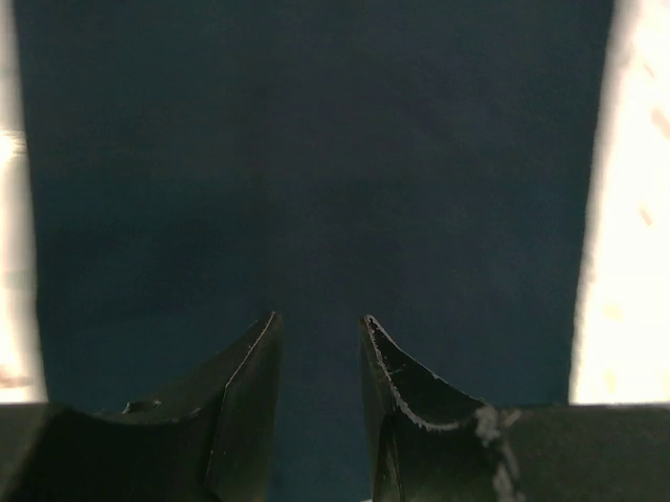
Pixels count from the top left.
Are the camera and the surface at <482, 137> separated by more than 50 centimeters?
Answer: no
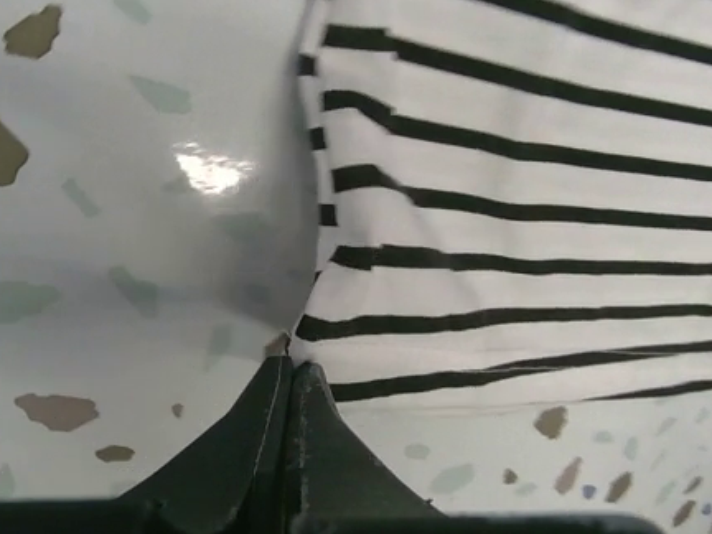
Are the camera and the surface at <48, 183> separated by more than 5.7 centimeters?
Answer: yes
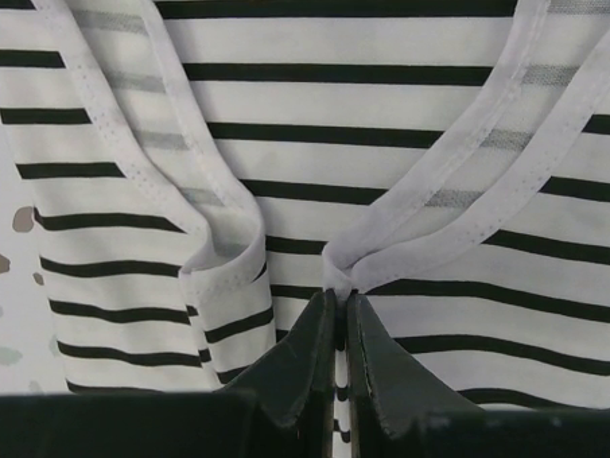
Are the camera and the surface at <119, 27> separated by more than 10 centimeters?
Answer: yes
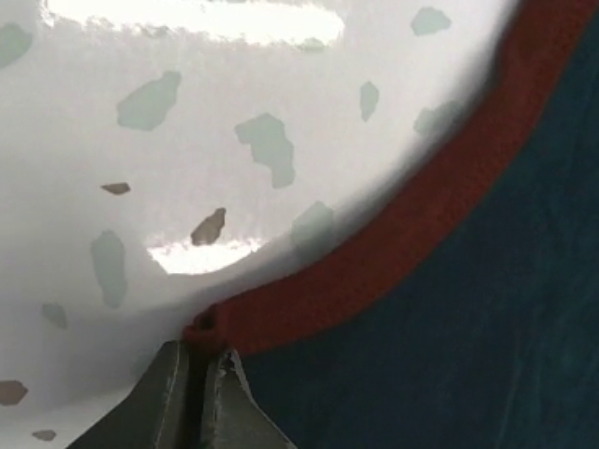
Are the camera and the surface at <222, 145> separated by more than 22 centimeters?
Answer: no
